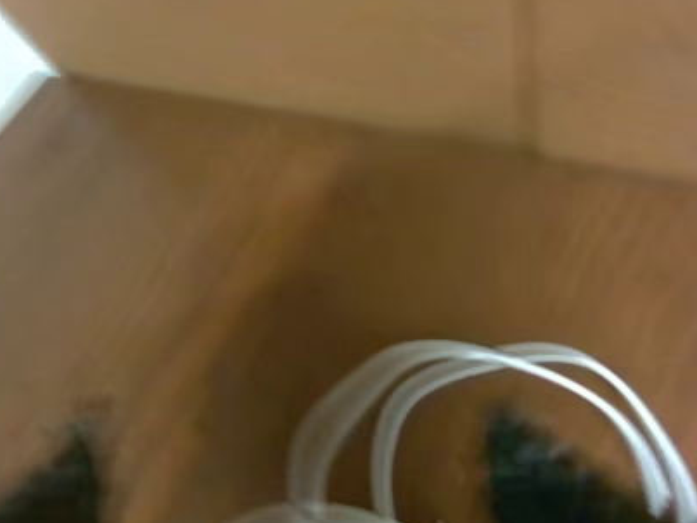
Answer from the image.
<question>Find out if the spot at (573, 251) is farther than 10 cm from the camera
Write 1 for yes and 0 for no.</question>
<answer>1</answer>
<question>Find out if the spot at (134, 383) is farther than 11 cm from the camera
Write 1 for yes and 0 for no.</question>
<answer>1</answer>
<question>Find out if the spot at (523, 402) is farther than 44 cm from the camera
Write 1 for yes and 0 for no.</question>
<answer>0</answer>
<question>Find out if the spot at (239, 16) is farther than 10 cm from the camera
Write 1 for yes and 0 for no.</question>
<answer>1</answer>
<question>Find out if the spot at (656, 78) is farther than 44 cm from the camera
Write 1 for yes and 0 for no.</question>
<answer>0</answer>
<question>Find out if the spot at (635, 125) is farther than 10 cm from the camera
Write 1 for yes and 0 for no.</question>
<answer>1</answer>
